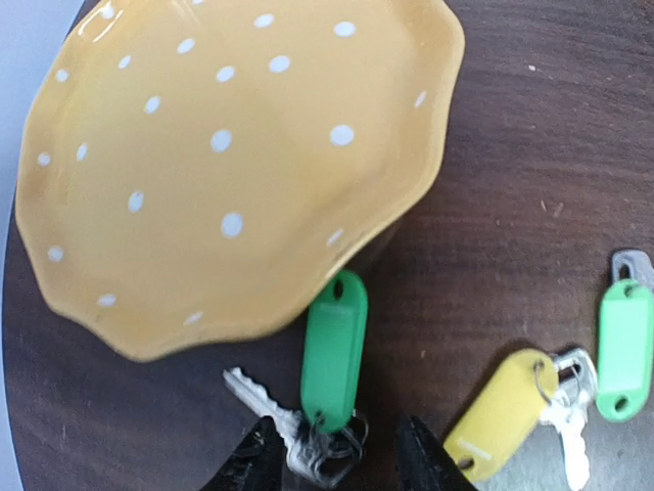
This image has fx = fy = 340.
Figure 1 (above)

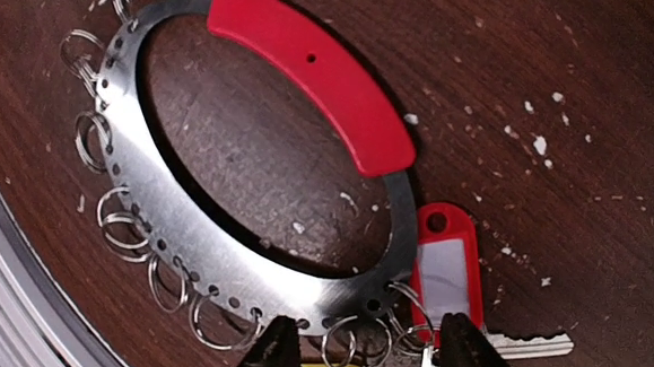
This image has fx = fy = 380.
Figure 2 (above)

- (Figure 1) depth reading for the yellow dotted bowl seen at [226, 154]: 0.10 m
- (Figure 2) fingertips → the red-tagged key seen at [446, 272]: 0.03 m
